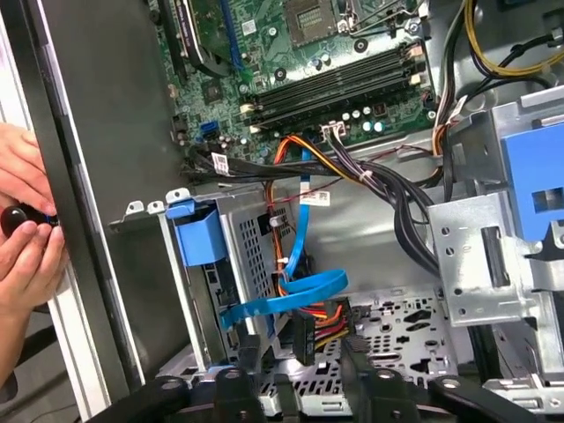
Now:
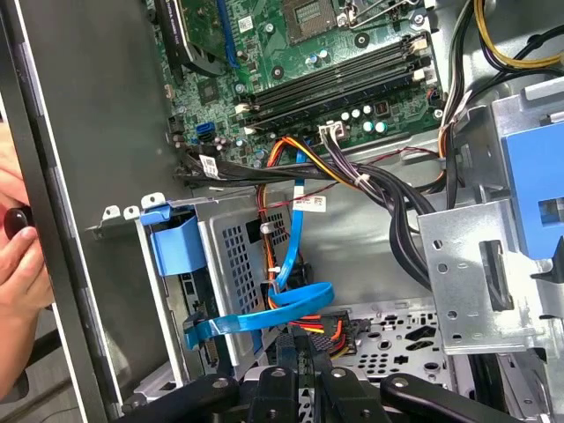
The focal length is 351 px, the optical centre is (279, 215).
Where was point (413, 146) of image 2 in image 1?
[409, 145]
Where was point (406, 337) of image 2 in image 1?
[405, 320]
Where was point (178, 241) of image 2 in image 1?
[202, 233]
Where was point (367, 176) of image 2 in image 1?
[370, 172]
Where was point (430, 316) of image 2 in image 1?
[424, 301]
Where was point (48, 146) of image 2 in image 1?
[72, 144]
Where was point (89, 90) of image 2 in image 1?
[103, 89]
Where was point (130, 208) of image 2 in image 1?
[155, 203]
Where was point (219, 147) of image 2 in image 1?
[224, 145]
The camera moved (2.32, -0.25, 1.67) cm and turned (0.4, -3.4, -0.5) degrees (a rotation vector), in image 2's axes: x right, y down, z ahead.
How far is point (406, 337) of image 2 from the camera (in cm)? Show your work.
Same point in image 1: (405, 320)
Lens distortion: small
With the camera's turn undone = (405, 320) rotated by (-0.4, 3.4, 0.5) degrees = (428, 326)
Disparity in x = 428 − 406 = 22 px
Pixels from centre = 428 − 279 = 149 px
Depth = (focal length × move right − pixels from centre × move ahead) ÷ disparity = (351 × 2.32 − 149 × 1.67) ÷ 22 = (814.32 − 248.83) ÷ 22 = 565.49 ÷ 22 = 25.7 cm
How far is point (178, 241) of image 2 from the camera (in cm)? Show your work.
Same point in image 1: (202, 233)
Lens distortion: small
With the camera's turn undone = (202, 233) rotated by (-0.4, 3.4, 0.5) degrees = (223, 235)
Disparity in x = 223 − 178 = 45 px
Pixels from centre = 223 − 279 = -56 px
Depth = (focal length × move right − pixels from centre × move ahead) ÷ disparity = (351 × 2.32 − (-56) × 1.67) ÷ 45 = (814.32 − (-93.52)) ÷ 45 = 907.84 ÷ 45 = 20.2 cm
